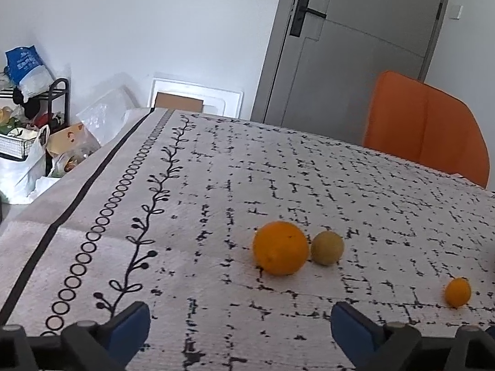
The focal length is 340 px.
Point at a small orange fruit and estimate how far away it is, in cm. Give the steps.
Location: (280, 243)
Edge pixels: (252, 248), (309, 248)
Size in the image = 309 − 252 = 57 px
Real size ≈ 3.9 cm
Depth = focal length × real size / size in the image = 340 × 3.9 / 57 = 23.3 cm
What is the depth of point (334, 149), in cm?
51.6
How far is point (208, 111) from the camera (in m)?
1.662
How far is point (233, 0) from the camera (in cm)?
137.8
